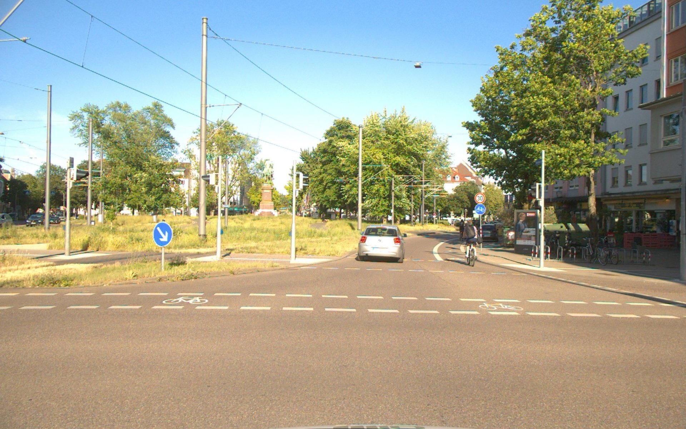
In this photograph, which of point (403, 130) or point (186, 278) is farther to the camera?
point (403, 130)

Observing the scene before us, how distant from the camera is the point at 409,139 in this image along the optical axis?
78.8 metres

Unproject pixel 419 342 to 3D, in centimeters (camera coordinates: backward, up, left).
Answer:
(-709, -154, -87)

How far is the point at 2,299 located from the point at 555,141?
96.7ft

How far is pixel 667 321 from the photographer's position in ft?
30.5

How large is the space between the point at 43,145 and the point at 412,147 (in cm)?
4561

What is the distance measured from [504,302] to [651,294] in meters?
4.85

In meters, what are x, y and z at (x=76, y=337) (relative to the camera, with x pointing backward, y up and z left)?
(-7.09, -1.48, 3.35)

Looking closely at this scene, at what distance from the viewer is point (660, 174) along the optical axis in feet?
104

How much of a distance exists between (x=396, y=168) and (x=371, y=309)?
7016cm

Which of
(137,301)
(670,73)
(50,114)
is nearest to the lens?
(137,301)

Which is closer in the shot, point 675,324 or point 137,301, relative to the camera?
point 675,324

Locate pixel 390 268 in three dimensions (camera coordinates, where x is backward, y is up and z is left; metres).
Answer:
(-19.08, -1.82, -1.39)

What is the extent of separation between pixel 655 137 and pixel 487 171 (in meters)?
12.1

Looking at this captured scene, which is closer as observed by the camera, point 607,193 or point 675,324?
point 675,324

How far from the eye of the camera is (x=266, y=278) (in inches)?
577

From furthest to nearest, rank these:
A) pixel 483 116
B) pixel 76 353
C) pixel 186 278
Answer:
pixel 483 116
pixel 186 278
pixel 76 353

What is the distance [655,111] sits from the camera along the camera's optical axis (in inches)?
1271

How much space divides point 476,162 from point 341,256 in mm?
23059

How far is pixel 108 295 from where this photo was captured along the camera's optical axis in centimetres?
1102

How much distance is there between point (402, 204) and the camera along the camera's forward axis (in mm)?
79323

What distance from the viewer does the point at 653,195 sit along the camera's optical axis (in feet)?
142

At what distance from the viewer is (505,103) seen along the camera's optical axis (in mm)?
38993
